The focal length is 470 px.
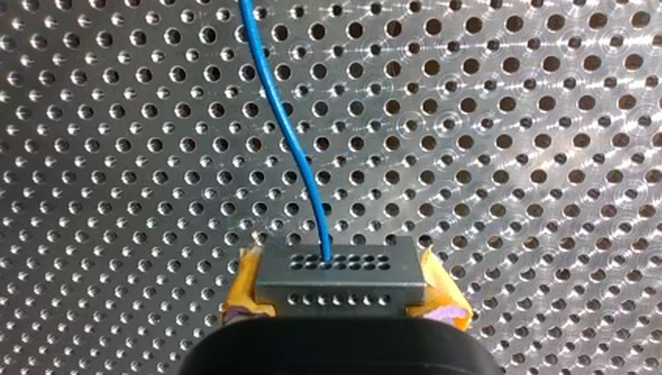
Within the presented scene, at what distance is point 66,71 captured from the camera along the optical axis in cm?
27.3

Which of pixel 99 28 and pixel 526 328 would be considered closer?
pixel 99 28

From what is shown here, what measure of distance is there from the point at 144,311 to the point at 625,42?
327 millimetres

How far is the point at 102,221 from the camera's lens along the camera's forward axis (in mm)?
303

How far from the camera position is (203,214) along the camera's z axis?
0.293 meters

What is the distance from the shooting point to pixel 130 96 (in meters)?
0.275

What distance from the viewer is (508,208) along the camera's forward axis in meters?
0.270

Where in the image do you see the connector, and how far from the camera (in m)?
(339, 271), 0.117 m

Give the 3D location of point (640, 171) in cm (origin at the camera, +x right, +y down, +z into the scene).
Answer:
(16.6, -1.6, 25.5)

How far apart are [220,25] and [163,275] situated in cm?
16.5

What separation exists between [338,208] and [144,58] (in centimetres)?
13.9

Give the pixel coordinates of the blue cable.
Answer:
(292, 149)

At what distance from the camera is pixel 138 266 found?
311 mm

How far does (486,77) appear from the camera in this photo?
24.8 centimetres

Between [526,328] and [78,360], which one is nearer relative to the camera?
[526,328]

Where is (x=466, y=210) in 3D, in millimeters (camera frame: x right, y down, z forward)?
(78, 6, 275)

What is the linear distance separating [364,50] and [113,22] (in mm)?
140

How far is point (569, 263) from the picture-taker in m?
0.277

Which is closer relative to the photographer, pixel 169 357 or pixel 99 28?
pixel 99 28
